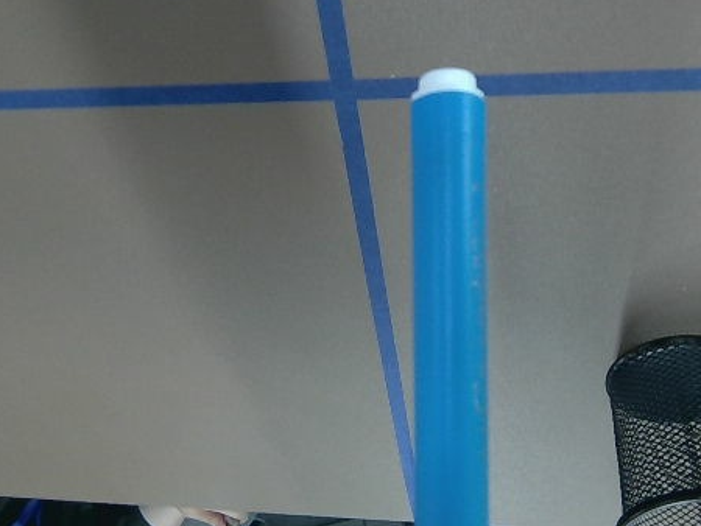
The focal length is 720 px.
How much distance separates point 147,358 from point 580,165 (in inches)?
11.92

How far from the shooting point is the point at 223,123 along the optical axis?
0.33 m

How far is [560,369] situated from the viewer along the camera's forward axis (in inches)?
16.53

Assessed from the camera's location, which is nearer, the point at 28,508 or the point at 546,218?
the point at 546,218

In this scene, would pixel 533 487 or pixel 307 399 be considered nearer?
pixel 307 399

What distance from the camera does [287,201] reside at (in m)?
0.36

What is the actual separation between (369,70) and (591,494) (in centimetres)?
36.8

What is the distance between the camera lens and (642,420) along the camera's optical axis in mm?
375

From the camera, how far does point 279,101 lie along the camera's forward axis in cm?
32.0

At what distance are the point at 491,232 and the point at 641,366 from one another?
12.5 cm

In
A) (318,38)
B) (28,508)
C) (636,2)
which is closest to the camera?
(636,2)

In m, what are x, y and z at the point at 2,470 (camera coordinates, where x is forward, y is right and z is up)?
(0.630, -0.298, -0.179)

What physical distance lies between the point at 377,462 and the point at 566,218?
0.870 ft

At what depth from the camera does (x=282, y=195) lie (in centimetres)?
35.7

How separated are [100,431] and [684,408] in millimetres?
414

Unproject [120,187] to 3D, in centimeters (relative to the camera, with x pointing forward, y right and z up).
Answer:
(37.1, -11.6, 3.8)

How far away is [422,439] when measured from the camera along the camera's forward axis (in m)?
0.13

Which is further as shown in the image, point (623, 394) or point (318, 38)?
point (623, 394)

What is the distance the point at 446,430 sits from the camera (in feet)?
0.42

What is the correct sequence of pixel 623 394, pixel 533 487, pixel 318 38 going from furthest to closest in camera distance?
pixel 533 487
pixel 623 394
pixel 318 38

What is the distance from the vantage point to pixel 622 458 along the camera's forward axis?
1.237ft

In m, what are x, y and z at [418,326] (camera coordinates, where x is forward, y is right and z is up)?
(0.130, 0.012, -0.012)

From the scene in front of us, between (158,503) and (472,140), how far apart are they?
0.59m
